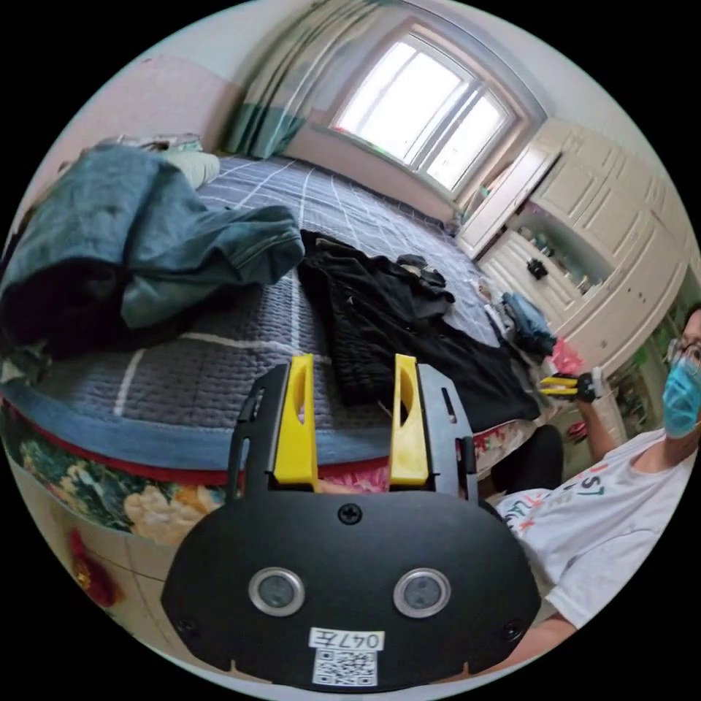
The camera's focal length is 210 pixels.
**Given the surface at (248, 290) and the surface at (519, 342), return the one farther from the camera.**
The surface at (519, 342).

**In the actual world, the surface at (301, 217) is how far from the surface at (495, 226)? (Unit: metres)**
About 2.004 meters.

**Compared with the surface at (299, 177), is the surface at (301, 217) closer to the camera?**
Yes.

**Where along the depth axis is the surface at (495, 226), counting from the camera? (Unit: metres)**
About 1.496 meters.

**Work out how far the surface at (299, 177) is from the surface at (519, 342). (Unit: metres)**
About 1.620 meters.

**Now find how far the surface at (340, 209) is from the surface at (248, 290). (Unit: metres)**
About 0.794 meters.

